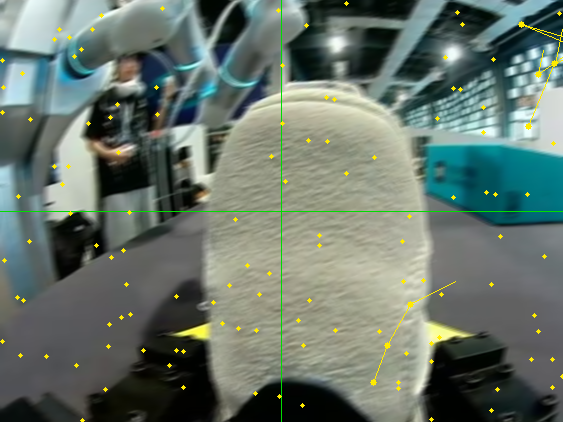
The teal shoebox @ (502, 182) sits 0.31 metres from the camera.
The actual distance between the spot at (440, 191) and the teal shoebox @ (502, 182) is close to 0.24 metres.
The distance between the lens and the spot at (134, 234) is 1.31 metres.
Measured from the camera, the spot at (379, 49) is 5.63 metres away.
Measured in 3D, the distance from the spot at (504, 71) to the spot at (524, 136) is 1.85 metres.
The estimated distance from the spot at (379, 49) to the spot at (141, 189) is 6.90 metres.
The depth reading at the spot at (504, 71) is 3.95 metres.
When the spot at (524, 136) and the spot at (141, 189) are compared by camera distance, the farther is the spot at (524, 136).
